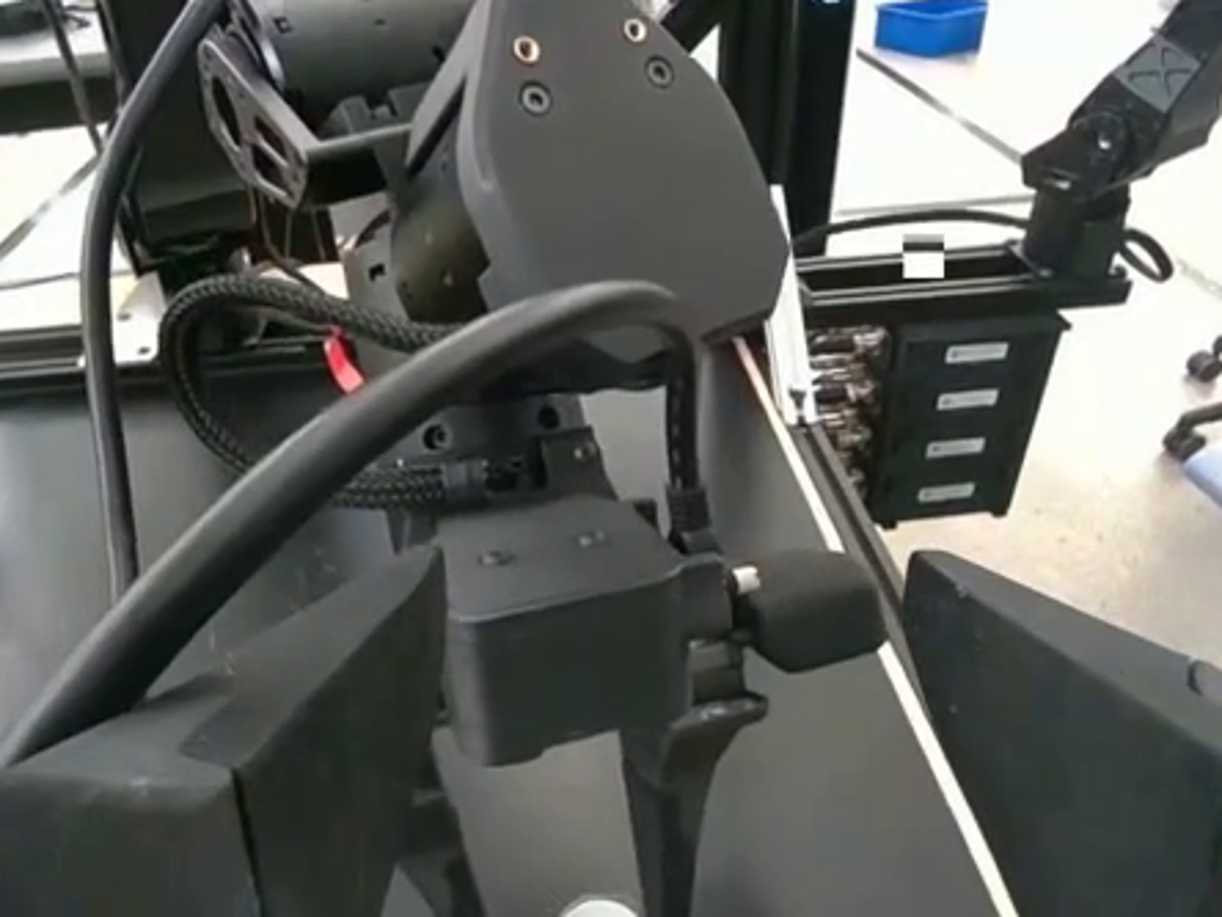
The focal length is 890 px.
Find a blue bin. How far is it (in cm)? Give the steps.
Position in the image: (926, 26)
Edge pixels: (876, 26), (983, 26)
Apparent span = 983 - 876 = 107 px
True span ≈ 45.6 cm
Distance = focal length × true span / apparent span = 890 × 45.6 / 107 = 379.3 cm
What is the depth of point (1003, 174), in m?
3.02
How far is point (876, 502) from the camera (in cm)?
69.1
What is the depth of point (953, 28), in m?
3.88
